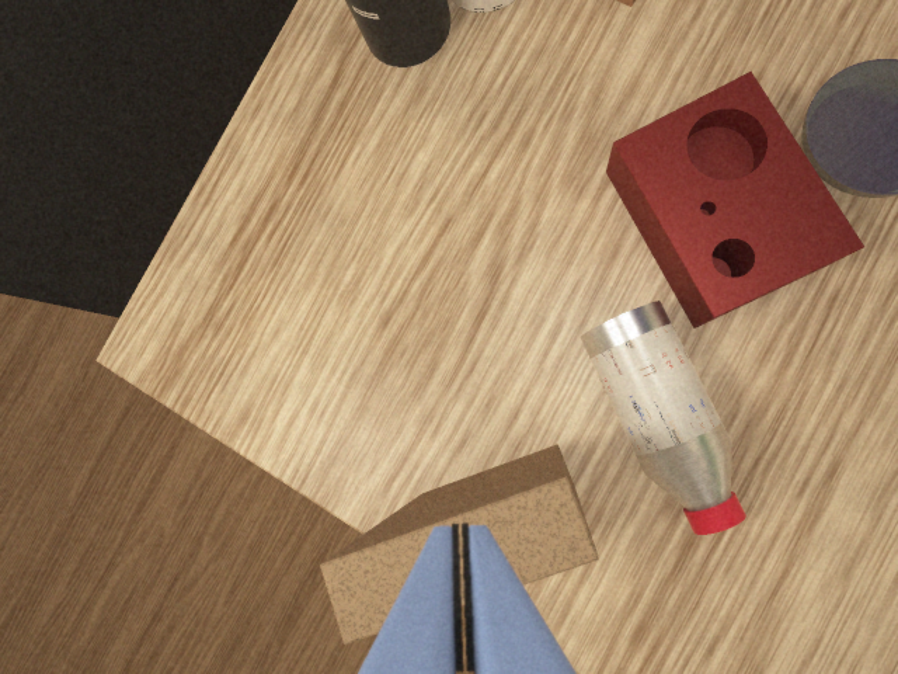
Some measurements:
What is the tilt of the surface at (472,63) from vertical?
90 deg.
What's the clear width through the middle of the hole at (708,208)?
0.3 inches.
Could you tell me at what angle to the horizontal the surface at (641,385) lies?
21 deg.
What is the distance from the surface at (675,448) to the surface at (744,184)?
6.2 inches.
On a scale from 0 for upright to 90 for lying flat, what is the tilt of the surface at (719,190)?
90 deg.
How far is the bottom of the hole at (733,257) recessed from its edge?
1.6 inches.
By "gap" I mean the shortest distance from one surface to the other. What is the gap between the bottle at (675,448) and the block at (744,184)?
0.7 inches.
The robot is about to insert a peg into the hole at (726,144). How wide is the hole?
1.7 inches.
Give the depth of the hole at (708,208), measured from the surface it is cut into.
0.5 inches.
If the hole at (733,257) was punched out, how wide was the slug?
0.9 inches.
